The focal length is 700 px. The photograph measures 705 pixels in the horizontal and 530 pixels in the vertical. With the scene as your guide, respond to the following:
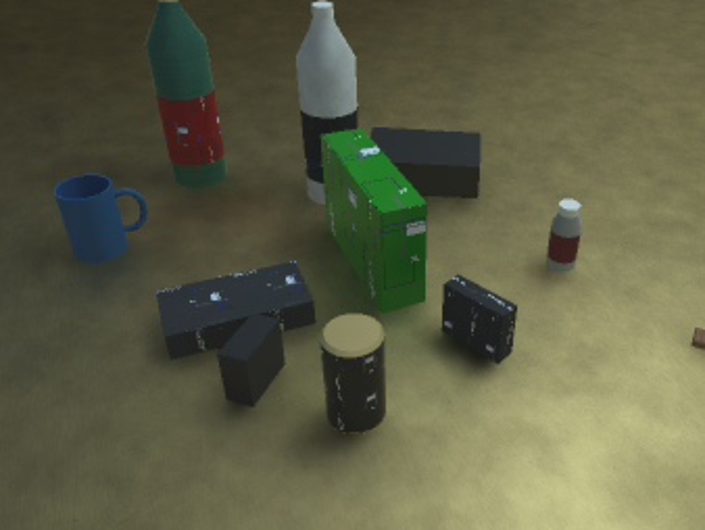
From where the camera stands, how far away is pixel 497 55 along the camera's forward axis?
1735mm

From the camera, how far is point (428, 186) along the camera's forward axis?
1.170 metres

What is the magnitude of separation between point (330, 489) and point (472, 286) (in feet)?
0.950

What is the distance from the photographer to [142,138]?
4.536 ft

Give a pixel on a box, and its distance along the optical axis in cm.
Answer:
(432, 159), 115.7 cm

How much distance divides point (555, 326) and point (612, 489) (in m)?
0.254

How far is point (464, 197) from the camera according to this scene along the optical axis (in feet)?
3.842

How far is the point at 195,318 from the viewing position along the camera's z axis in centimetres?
89.0

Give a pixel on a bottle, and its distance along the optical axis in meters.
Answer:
(564, 236), 0.959 meters

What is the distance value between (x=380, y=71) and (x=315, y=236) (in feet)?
2.298

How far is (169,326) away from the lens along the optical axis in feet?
2.887

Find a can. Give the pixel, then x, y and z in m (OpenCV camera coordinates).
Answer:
(353, 372), at (0.002, 0.108, 0.717)

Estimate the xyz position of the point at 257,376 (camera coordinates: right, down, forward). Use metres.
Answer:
(-0.103, 0.124, 0.810)

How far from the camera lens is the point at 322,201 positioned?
3.828 feet

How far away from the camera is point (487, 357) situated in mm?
858

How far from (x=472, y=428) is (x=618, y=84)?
1119 mm

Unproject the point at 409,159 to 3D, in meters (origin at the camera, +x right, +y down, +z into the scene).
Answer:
(0.096, -0.175, 1.159)
